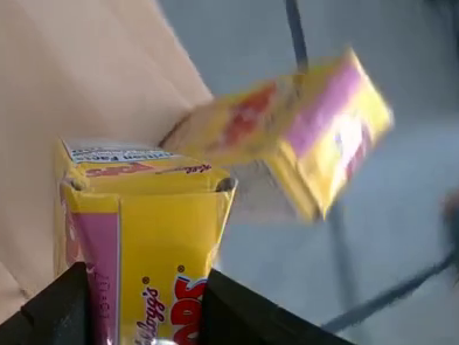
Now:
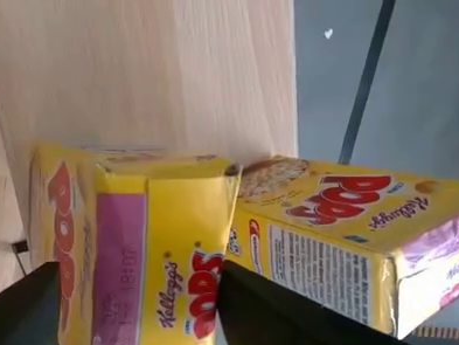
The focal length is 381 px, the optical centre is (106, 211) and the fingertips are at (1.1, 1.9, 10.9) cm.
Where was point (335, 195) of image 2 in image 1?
[240, 120]
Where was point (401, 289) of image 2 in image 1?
[301, 172]
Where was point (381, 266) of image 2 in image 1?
[276, 162]
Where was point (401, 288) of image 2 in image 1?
[300, 171]
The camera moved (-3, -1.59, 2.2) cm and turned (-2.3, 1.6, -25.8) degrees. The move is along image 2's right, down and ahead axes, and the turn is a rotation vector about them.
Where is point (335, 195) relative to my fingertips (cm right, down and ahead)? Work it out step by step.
Same point in image 1: (240, 120)
Lens distortion: small
Without the rotation = (240, 120) rotated by (2.3, -1.6, 25.8) degrees = (259, 170)
Disparity in x = 259 - 335 = -76 px
Pixels from centre = 259 - 106 = 153 px
Depth = (focal length × move right - pixels from centre × move ahead) / disparity = (381 × (-3) - 153 × 2.2) / (-76) = (-1143 - 336.6) / (-76) = -1479.6 / (-76) = 19.5 cm
Right of the camera = (x - centre x) × depth / focal length = (335 - 106) × 19.5 / 381 = 11.7 cm
Down from the camera = (y - centre y) × depth / focal length = (195 - 211) × 19.5 / 381 = -0.8 cm
From the fingertips = (right, down, depth) - fingertips = (11.7, -0.8, 19.5) - (1.1, 1.9, 10.9) = (10.6, -2.7, 8.6) cm
Between the fingers? no
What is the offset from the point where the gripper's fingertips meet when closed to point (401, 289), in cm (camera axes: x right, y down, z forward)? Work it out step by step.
Same point in image 1: (301, 172)
Lens distortion: small
Without the rotation = (301, 172) rotated by (2.3, -1.6, 25.8) degrees = (289, 243)
Disparity in x = 289 - 401 = -112 px
Pixels from centre = 289 - 106 = 183 px
Depth = (focal length × move right - pixels from centre × move ahead) / disparity = (381 × (-3) - 183 × 2.2) / (-112) = (-1143 - 402.6) / (-112) = -1545.6 / (-112) = 13.8 cm
Right of the camera = (x - centre x) × depth / focal length = (401 - 106) × 13.8 / 381 = 10.7 cm
Down from the camera = (y - centre y) × depth / focal length = (289 - 211) × 13.8 / 381 = 2.8 cm
From the fingertips = (right, down, depth) - fingertips = (10.7, 2.8, 13.8) - (1.1, 1.9, 10.9) = (9.6, 0.9, 2.9) cm
Between the fingers? no
